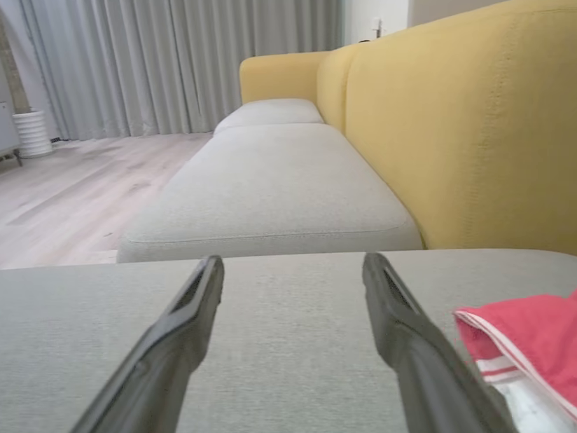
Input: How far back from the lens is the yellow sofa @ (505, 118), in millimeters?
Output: Somewhere near 471 millimeters.
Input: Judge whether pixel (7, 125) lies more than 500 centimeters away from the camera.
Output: no
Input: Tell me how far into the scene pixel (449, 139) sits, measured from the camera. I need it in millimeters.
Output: That's 550 millimeters.
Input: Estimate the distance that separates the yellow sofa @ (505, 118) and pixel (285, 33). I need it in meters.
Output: roughly 3.306 meters
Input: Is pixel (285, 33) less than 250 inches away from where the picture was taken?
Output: yes
